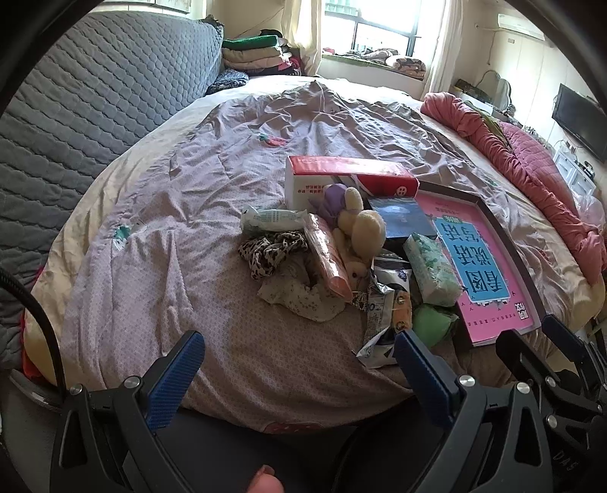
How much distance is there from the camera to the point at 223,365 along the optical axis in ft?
0.621

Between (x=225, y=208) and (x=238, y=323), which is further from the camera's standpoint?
(x=225, y=208)

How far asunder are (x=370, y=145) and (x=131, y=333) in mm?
634

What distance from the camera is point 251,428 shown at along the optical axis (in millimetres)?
179

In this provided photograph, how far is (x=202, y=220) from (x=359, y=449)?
0.343 m

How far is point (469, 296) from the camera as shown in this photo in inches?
10.10

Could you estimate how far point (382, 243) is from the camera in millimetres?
225

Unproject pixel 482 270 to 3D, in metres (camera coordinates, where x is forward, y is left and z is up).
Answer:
(0.288, -0.287, -0.009)

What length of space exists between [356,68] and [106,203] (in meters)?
3.065

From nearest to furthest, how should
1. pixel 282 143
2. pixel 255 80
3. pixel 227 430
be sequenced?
pixel 227 430, pixel 282 143, pixel 255 80

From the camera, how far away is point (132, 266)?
9.36 inches

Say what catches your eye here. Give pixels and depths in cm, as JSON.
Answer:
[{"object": "pink wrapped roll", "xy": [328, 258], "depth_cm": 20.3}, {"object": "cream plush toy", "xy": [360, 231], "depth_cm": 22.5}, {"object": "leopard-print cloth", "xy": [271, 250], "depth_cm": 20.0}, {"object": "bed", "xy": [159, 212], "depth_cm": 30.5}, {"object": "floral cloth", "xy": [304, 296], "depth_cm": 21.2}]

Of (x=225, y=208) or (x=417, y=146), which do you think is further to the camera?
(x=417, y=146)

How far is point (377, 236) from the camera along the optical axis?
0.218m

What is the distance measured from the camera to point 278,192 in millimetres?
363

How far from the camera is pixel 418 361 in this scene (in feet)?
0.274

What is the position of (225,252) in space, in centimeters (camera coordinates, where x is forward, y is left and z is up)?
(26.7, 8.9, 1.5)

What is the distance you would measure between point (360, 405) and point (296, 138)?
0.561 metres
